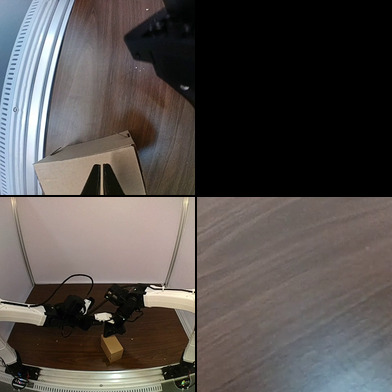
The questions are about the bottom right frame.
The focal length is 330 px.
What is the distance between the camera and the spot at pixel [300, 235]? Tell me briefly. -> Looks like 277 millimetres.
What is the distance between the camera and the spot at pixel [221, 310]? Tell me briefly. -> Looks like 244 millimetres.
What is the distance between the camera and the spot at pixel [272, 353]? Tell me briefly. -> Looks like 224 millimetres.
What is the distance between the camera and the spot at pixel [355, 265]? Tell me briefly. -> Looks like 259 millimetres.
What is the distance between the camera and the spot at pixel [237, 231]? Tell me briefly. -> Looks like 283 millimetres.
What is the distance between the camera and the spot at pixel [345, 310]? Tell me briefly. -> Looks like 238 millimetres.
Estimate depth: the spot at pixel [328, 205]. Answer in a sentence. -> I'd estimate 295 millimetres.
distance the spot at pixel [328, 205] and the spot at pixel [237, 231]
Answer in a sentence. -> That's roughly 84 millimetres.
